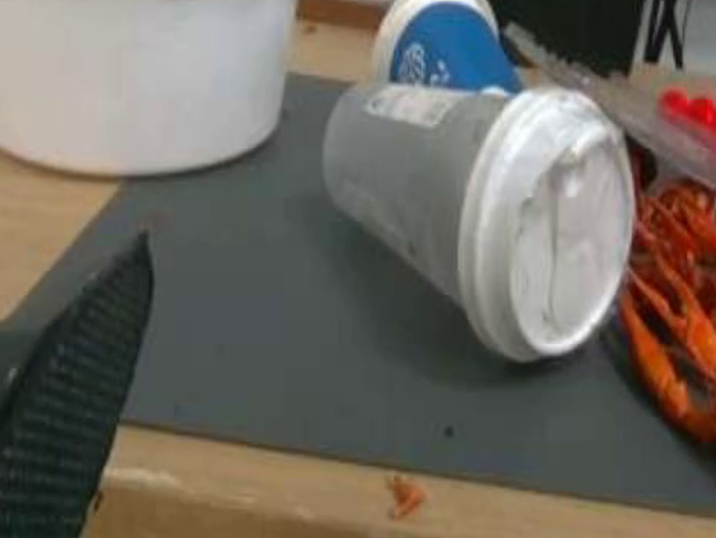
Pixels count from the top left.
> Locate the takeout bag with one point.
no takeout bag in view
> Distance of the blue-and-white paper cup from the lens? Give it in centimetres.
43.9 centimetres
